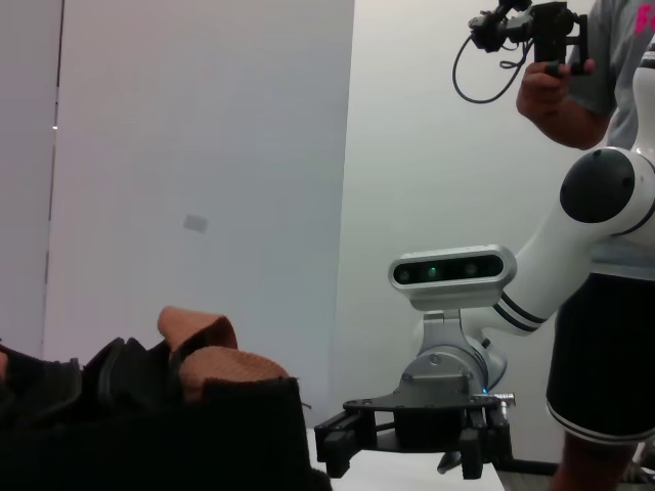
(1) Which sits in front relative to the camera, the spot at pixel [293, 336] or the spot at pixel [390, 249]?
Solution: spot at pixel [293, 336]
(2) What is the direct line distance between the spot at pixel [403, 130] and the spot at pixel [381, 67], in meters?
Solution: 0.26
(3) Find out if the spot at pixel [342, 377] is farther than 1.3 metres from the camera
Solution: Yes
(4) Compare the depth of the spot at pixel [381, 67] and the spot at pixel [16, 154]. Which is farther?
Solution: spot at pixel [381, 67]
